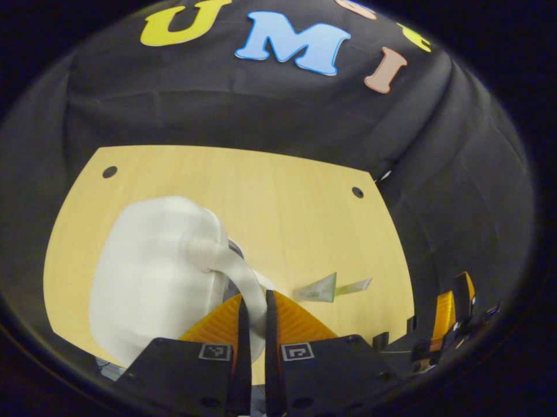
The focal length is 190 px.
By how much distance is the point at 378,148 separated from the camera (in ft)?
3.037

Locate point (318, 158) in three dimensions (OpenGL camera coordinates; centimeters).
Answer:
(22.4, 30.9, -97.7)

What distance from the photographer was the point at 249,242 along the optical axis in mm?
455

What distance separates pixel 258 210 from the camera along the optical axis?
20.45 inches

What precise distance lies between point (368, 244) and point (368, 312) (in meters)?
0.254

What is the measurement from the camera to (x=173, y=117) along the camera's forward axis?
0.651m

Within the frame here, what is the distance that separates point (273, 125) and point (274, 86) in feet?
0.731

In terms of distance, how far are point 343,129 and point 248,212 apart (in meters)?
0.701

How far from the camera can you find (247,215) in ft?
1.637

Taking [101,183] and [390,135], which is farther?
[390,135]

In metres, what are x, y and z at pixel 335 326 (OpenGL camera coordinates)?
(0.159, -0.341, -0.372)

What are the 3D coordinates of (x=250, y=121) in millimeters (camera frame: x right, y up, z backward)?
(-114, 448, -751)

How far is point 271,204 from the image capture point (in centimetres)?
54.4

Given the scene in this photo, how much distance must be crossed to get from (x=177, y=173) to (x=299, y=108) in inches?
23.62

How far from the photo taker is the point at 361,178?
77.4 cm

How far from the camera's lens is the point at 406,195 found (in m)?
0.845

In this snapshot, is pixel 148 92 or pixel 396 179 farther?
pixel 396 179

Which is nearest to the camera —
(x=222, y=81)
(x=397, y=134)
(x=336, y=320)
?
(x=336, y=320)

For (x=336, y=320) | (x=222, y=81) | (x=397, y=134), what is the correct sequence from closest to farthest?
1. (x=336, y=320)
2. (x=222, y=81)
3. (x=397, y=134)

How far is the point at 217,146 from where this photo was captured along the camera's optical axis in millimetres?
839

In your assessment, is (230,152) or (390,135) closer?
(230,152)

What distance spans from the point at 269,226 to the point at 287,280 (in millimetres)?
168

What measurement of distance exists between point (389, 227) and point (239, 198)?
1.908 feet
